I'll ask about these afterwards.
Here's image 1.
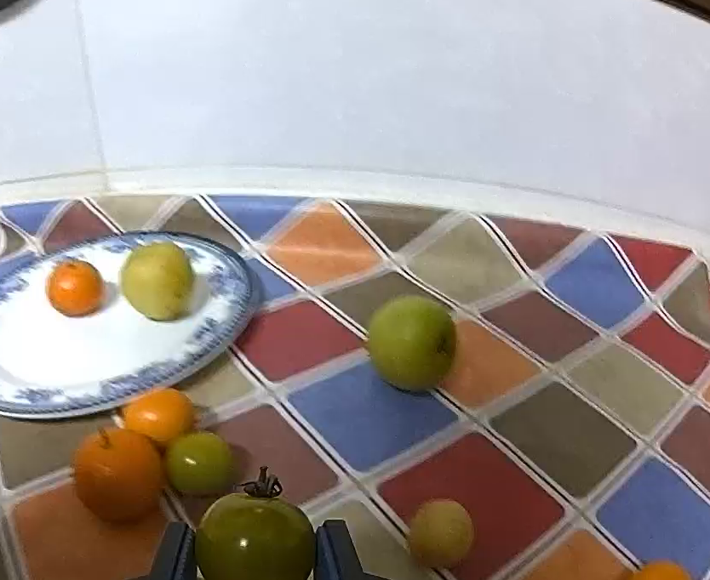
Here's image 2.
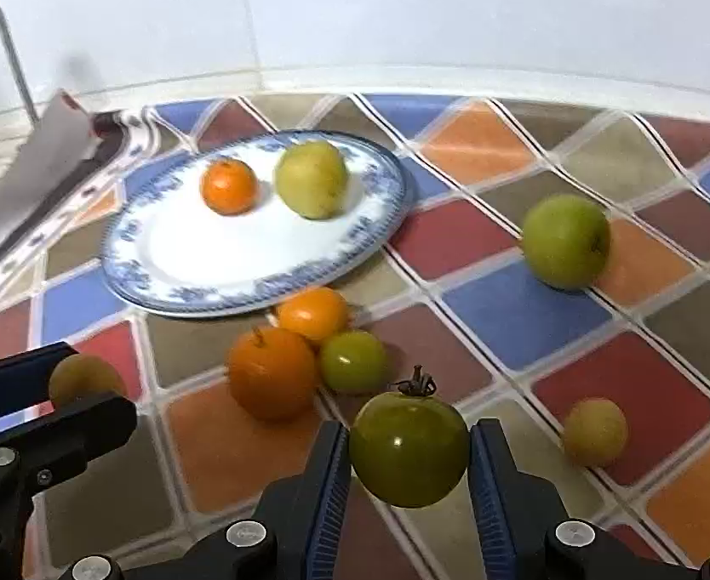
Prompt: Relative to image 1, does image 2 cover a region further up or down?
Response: down

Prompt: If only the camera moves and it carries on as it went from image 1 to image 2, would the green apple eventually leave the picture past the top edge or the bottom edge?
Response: the top edge

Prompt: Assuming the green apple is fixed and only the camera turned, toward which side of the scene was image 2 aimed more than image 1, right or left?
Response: left

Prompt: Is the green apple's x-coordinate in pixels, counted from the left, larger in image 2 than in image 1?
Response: yes

